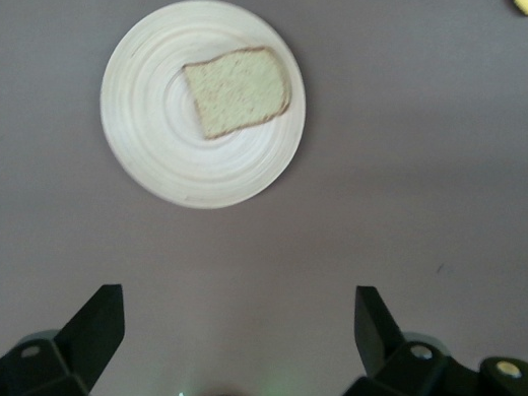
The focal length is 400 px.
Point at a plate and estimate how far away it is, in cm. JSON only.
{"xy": [157, 143], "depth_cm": 61.9}
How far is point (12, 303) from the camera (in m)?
0.692
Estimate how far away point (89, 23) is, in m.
0.600
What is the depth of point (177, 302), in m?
0.685
